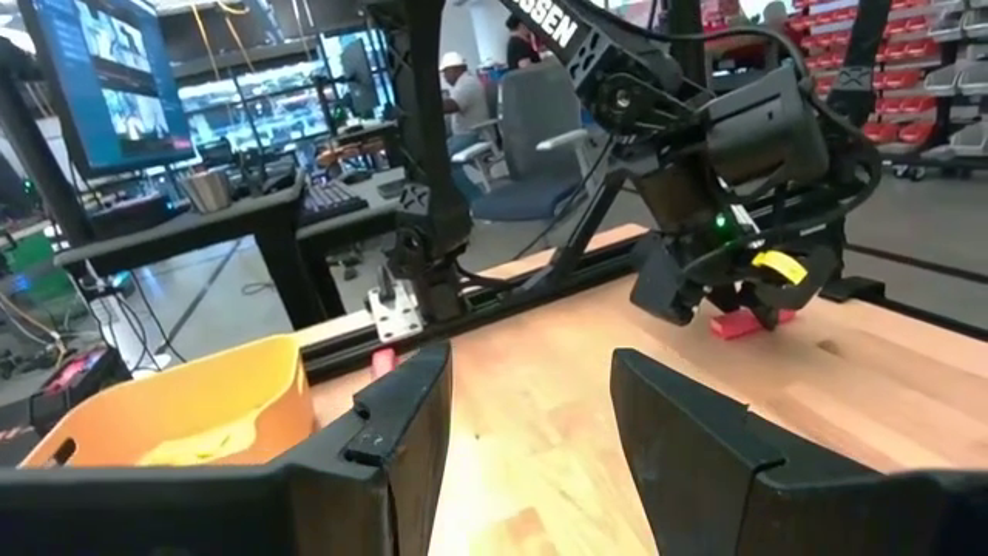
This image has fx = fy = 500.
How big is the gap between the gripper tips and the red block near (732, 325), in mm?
411 mm
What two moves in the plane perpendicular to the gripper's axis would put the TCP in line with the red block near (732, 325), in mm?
right by 207 mm, down by 140 mm
